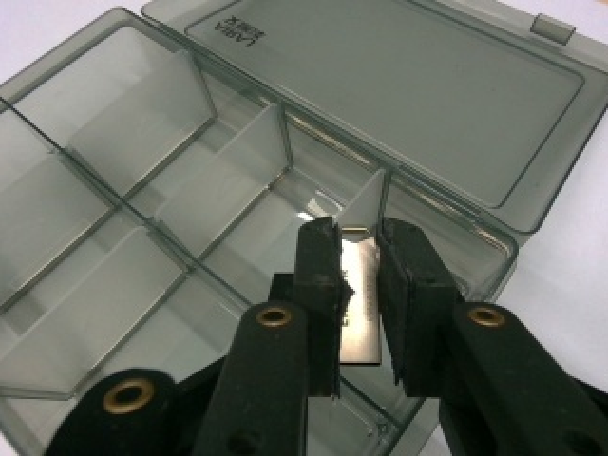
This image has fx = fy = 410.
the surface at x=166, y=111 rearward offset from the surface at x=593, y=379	1.5 in.
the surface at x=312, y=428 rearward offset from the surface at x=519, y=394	3.5 in.
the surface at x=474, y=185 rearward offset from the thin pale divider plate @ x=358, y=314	3.3 in.
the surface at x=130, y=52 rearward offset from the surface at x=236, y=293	1.1 in.
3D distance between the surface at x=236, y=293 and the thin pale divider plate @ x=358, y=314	3.3 in.
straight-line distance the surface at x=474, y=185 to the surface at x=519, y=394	5.3 in.
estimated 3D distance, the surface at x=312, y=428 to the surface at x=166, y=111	5.4 in.
